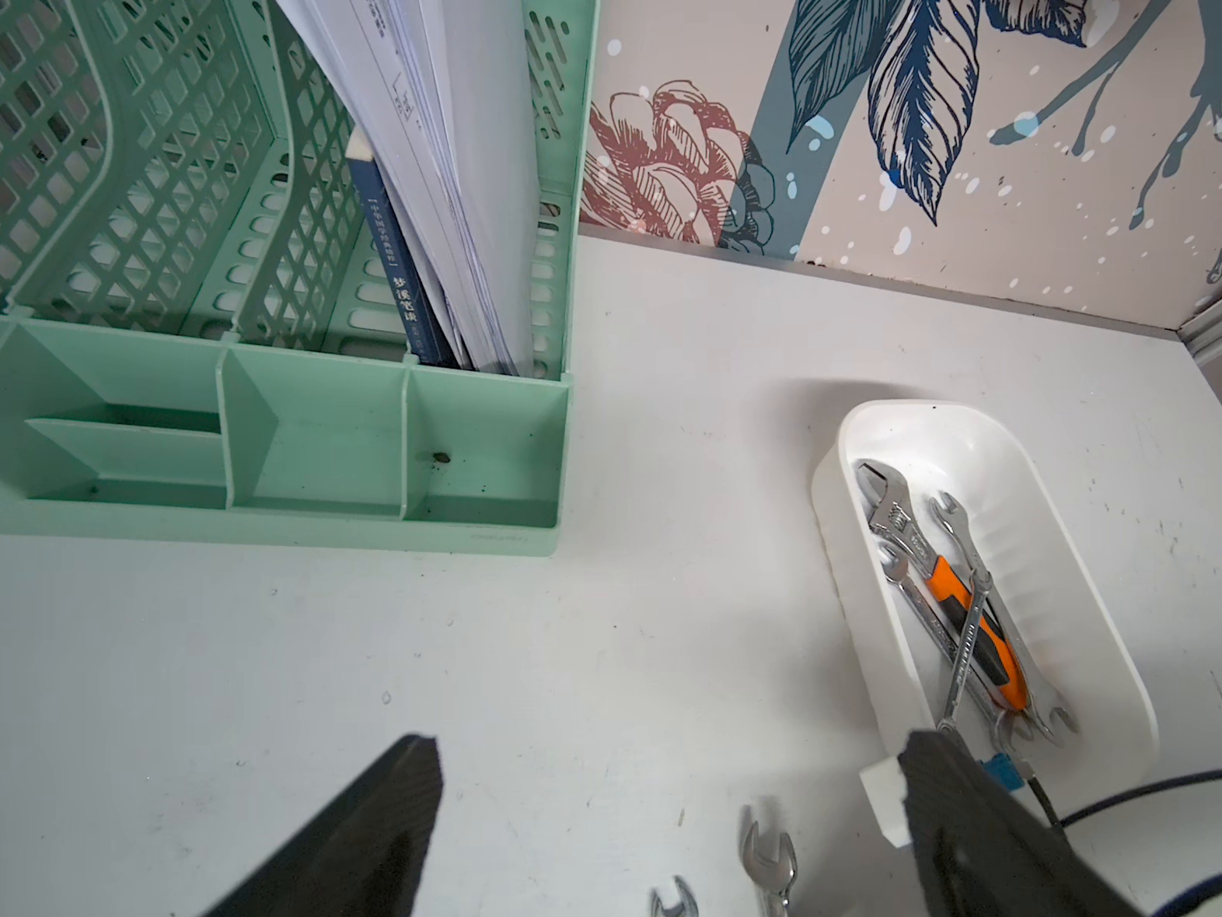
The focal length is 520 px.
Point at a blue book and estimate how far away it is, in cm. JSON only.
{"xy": [427, 338], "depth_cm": 27.0}
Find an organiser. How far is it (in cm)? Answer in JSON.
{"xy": [183, 383], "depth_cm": 27.2}
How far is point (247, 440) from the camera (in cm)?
27.3
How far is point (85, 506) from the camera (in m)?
0.25
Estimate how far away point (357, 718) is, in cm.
27.2
